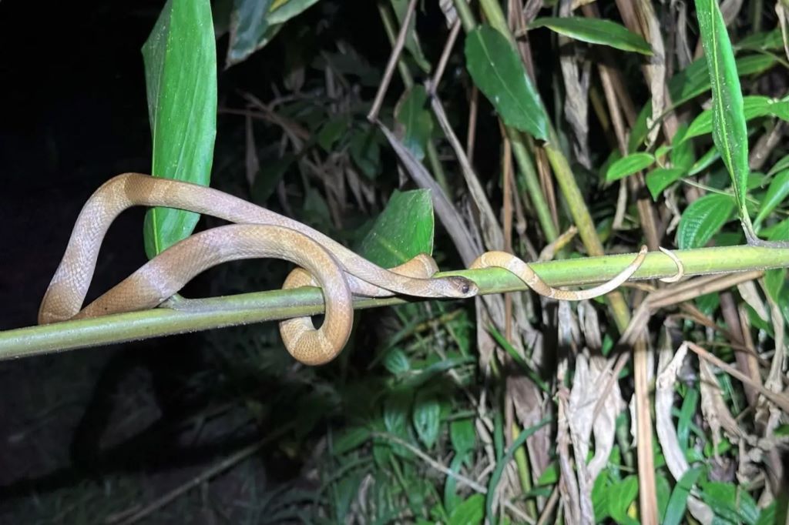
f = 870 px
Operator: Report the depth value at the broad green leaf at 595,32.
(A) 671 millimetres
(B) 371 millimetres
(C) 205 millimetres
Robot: A
